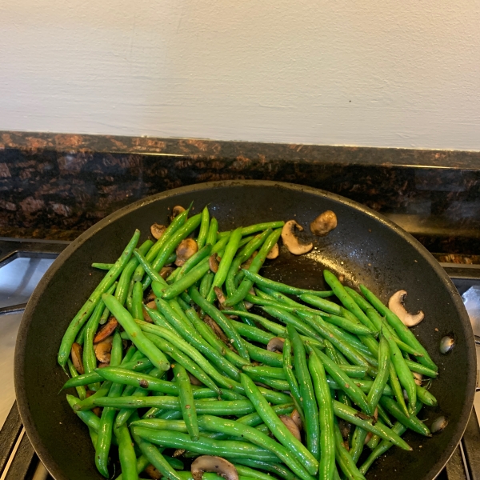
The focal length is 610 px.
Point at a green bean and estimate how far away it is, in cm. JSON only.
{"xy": [204, 444], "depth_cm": 35.3}
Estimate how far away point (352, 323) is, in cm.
41.2
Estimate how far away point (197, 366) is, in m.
0.378
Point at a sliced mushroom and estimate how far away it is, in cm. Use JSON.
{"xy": [402, 311], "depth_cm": 43.5}
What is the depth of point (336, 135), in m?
0.471
